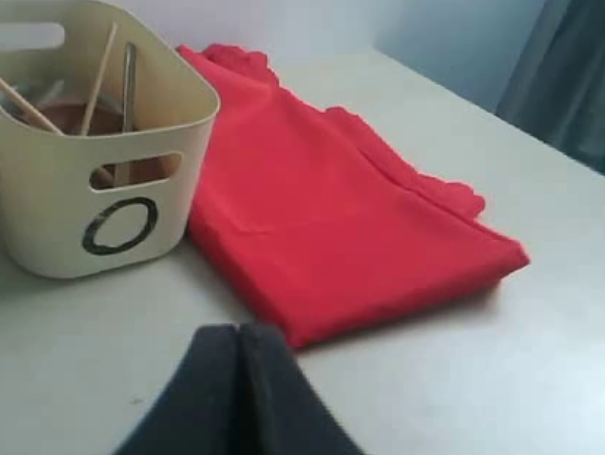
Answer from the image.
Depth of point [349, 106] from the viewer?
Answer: I'd estimate 958 millimeters.
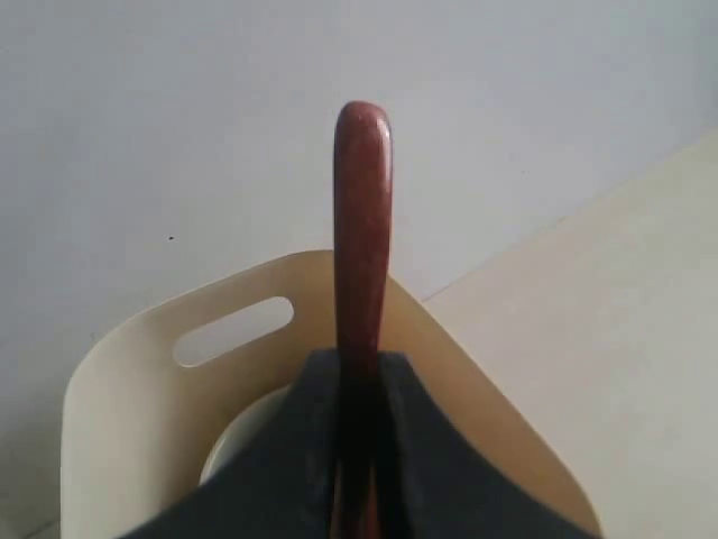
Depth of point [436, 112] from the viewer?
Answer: I'd estimate 414 millimeters.
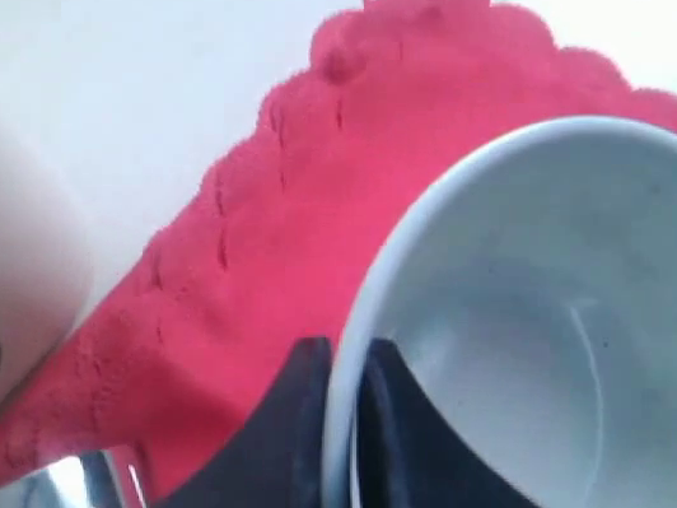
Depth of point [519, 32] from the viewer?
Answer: I'd estimate 283 millimeters.
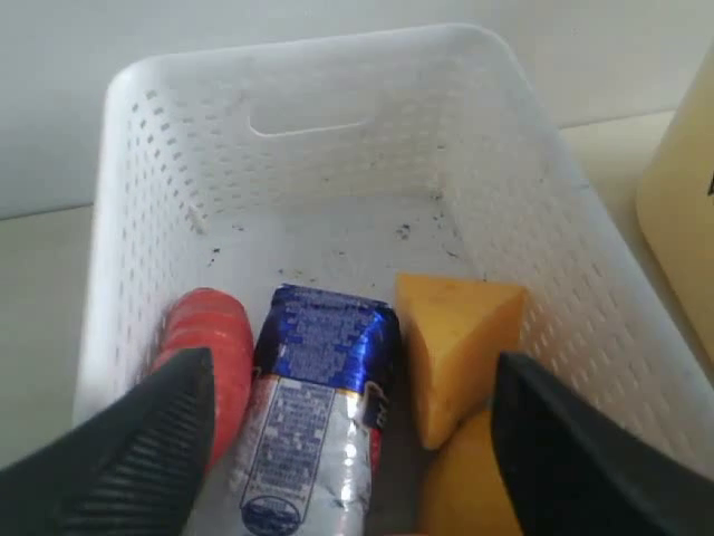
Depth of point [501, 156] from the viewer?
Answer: I'd estimate 210 millimeters.
